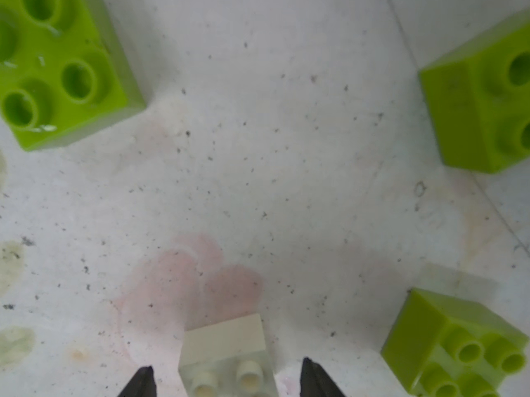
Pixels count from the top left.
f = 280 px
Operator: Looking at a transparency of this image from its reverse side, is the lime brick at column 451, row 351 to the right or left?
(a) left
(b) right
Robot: (a)
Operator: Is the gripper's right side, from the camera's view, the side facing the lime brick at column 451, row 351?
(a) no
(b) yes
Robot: (b)
